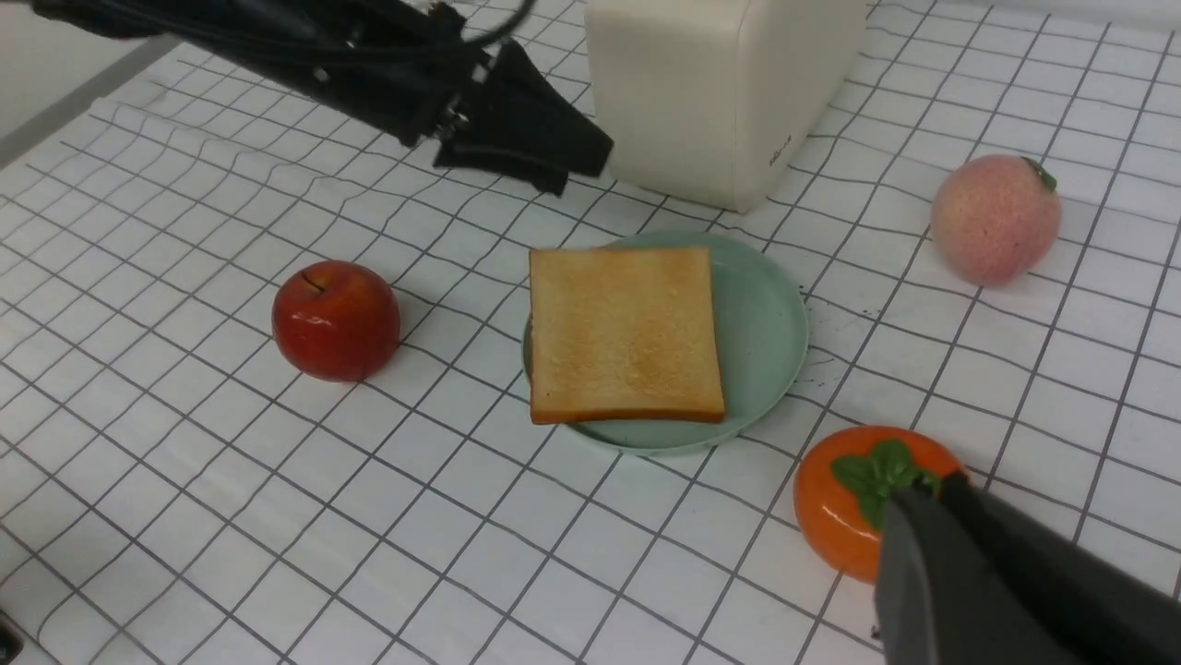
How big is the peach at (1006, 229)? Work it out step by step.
Actual size ≈ 7.3 cm
Edges: (960, 167), (1033, 265)
Apparent size = √((1033 - 960)² + (265 - 167)²) = 122 px
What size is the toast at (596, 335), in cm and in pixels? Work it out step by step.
Actual size ≈ 11.6 cm
Edges: (532, 336), (715, 335)
Apparent size = √((715 - 532)² + (336 - 335)²) = 183 px
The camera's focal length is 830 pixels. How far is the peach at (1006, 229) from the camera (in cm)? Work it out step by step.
Distance = focal length × actual size / apparent size = 830 × 7.3 / 122 = 49.7 cm
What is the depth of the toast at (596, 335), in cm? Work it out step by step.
Distance = focal length × actual size / apparent size = 830 × 11.6 / 183 = 52.6 cm
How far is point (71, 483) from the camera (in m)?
0.570
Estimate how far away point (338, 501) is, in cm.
52.5
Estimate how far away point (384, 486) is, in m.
0.526
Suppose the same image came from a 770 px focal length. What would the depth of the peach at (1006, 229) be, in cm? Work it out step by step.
Distance = focal length × actual size / apparent size = 770 × 7.3 / 122 = 46.1 cm
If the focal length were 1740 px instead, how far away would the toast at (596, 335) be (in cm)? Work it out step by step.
Distance = focal length × actual size / apparent size = 1740 × 11.6 / 183 = 110.3 cm
